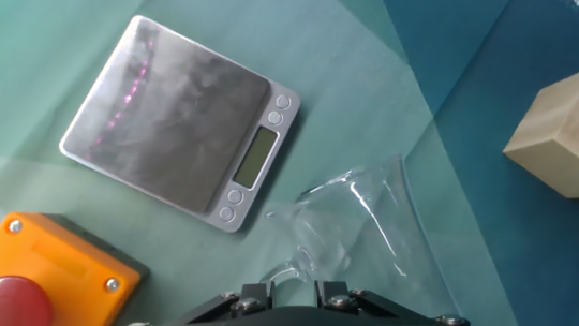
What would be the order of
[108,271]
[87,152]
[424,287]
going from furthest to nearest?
1. [424,287]
2. [87,152]
3. [108,271]

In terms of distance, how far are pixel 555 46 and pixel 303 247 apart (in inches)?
9.64

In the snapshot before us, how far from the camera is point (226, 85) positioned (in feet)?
1.054

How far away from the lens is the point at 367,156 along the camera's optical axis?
0.341 meters

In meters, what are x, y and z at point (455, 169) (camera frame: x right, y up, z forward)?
(0.119, -0.005, 0.345)

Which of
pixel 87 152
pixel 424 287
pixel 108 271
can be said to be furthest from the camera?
pixel 424 287

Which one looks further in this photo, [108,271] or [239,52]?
[239,52]

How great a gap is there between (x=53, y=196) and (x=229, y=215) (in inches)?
4.47

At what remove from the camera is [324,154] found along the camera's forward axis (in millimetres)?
338

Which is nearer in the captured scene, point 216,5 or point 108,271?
point 108,271

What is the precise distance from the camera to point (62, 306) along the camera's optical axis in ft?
0.816

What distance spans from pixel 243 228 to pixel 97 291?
4.01 inches

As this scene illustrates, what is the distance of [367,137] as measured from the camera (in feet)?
1.123

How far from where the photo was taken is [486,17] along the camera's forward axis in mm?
362

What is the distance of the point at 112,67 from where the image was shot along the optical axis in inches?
12.47

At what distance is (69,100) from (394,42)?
22.9 centimetres

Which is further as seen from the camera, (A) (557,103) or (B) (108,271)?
(A) (557,103)

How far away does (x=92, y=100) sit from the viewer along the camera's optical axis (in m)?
0.313

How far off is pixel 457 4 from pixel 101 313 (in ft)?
1.036

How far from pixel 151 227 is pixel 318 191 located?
113mm

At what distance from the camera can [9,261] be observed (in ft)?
0.815

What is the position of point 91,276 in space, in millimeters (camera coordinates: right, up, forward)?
(-101, -58, 254)

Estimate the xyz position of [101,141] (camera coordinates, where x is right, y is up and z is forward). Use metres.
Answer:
(-0.119, 0.014, 0.311)
